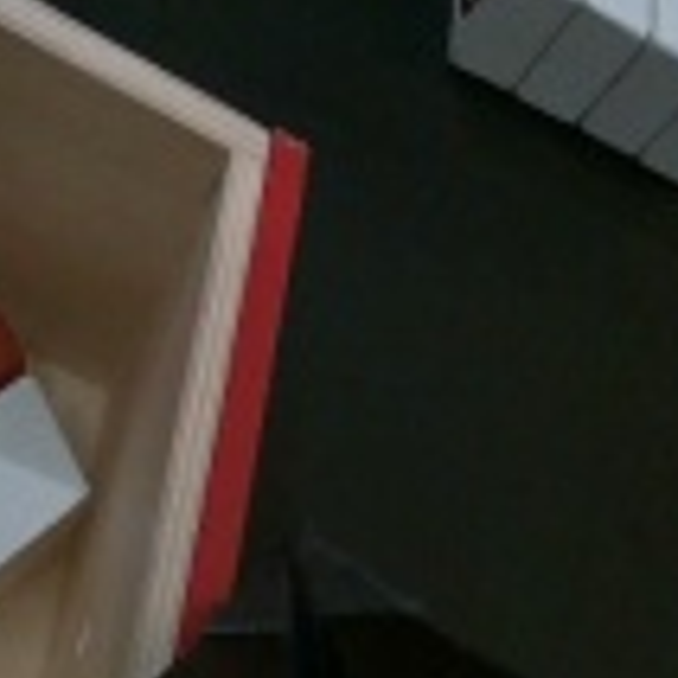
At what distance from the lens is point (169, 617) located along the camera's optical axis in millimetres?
138

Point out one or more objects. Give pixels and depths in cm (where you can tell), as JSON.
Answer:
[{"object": "white segmented block", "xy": [623, 9], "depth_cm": 30.0}, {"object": "drawer", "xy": [265, 367]}, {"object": "table", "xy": [662, 508], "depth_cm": 30.5}]

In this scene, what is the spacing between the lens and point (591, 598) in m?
0.286

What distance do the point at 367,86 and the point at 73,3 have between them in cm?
8.8

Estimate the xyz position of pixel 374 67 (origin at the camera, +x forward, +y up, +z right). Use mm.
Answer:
(308, 61, 10)

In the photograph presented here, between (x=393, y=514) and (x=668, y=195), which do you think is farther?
(x=668, y=195)

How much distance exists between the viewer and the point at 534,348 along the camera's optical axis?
0.992ft

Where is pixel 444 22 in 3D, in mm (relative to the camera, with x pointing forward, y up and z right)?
(325, 74, 32)

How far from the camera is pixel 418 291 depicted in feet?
0.957

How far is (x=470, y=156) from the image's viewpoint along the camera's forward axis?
12.33 inches

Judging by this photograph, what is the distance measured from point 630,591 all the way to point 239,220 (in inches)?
7.02

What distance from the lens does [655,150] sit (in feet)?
1.091

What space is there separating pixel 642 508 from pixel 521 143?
0.302ft

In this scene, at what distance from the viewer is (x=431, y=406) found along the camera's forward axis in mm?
282

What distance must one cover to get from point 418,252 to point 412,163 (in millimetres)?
22

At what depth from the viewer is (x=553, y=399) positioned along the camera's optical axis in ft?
0.984
